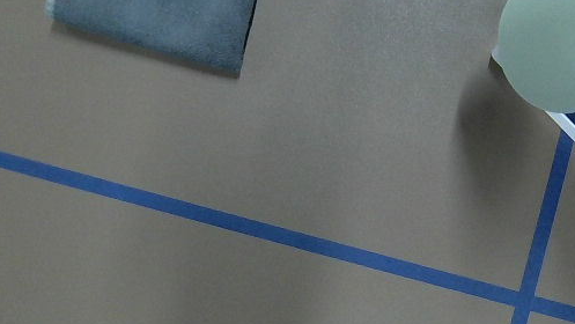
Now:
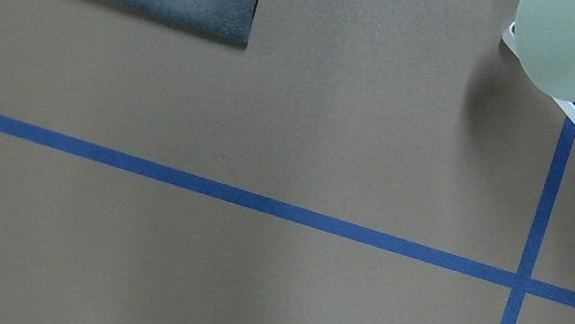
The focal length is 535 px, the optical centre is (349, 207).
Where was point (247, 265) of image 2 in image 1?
[245, 291]
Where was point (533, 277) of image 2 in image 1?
[537, 294]
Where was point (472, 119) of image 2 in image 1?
[466, 137]
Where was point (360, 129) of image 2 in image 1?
[354, 151]
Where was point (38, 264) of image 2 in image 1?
[40, 297]
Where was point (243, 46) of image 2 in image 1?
[236, 76]
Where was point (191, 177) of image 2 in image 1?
[188, 205]
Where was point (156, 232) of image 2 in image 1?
[155, 261]
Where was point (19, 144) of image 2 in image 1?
[21, 179]
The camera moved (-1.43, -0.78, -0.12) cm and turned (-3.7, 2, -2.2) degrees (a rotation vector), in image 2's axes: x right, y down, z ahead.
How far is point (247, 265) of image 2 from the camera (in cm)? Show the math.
In image 1: (245, 291)
Lens distortion: small
Corrected for the turn = (245, 291) rotated by (3.7, -2, 2.2) degrees = (224, 252)
Shift in x = 224 - 247 = -23 px
Pixels from centre = 224 - 349 = -125 px
Depth = (focal length · move right - pixels from centre · move ahead) / shift = (535 · (-1.43) - (-125) · (-0.12)) / (-23) = (-765.05 - 15) / (-23) = -780.05 / (-23) = 33.9 cm
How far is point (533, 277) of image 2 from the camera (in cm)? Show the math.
In image 1: (537, 294)
Lens distortion: small
Corrected for the turn = (537, 294) rotated by (3.7, -2, 2.2) degrees = (512, 265)
Shift in x = 512 - 533 = -21 px
Pixels from centre = 512 - 349 = 163 px
Depth = (focal length · move right - pixels from centre · move ahead) / shift = (535 · (-1.43) - 163 · (-0.12)) / (-21) = (-765.05 - (-19.56)) / (-21) = -745.49 / (-21) = 35.5 cm
